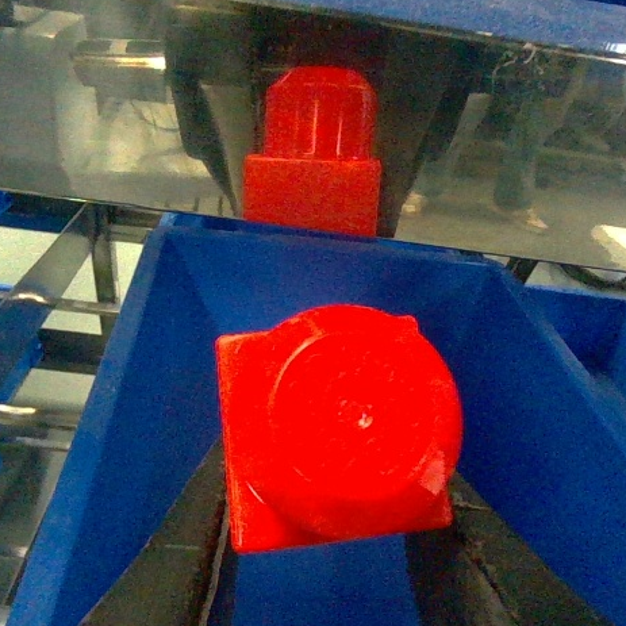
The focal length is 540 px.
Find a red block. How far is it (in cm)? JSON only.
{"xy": [341, 406], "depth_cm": 6.8}
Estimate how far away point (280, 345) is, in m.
0.073
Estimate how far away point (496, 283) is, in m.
0.529
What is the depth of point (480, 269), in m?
0.538
